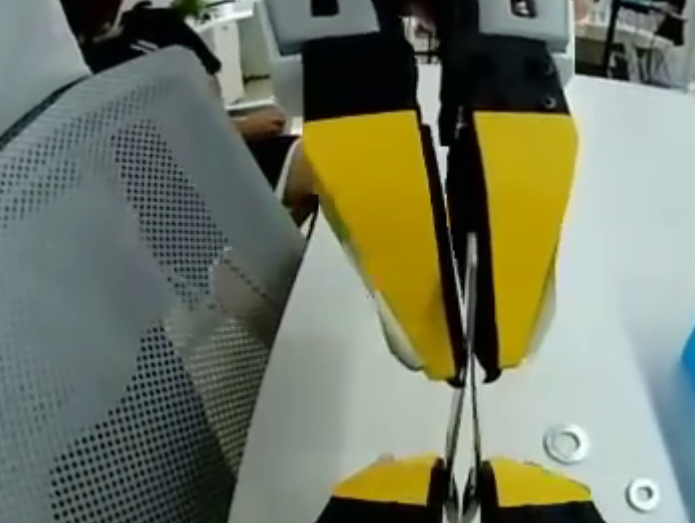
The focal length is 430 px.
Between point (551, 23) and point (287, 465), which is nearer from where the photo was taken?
point (551, 23)

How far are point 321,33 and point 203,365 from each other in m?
0.194

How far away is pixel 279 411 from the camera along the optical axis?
0.188 m

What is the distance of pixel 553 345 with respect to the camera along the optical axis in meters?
0.195

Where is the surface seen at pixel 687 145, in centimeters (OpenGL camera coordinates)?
(41.5, 15.5, -39.1)

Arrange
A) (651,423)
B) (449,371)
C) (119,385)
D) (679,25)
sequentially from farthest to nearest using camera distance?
(679,25) > (119,385) > (651,423) > (449,371)

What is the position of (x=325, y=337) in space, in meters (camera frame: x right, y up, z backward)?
(-0.012, -0.040, -0.222)

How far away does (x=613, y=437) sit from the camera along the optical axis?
14.7cm

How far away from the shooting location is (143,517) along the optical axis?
0.156 metres

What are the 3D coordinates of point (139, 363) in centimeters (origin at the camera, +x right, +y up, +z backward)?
(-10.7, -4.8, -18.9)

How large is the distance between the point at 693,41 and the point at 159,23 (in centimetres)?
460.1

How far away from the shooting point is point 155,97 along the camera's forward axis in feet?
0.700

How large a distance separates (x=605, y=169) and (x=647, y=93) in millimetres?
426

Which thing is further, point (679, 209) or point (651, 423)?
point (679, 209)

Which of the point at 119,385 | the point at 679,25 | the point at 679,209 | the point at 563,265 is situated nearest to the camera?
the point at 119,385

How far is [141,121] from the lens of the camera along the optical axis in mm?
208

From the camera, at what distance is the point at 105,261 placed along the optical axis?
0.606ft

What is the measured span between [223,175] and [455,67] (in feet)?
0.662

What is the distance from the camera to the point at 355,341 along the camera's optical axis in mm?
218

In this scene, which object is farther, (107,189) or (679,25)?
(679,25)

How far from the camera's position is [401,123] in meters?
0.072

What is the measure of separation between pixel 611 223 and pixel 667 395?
16.0 centimetres

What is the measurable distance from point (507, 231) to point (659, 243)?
266 millimetres
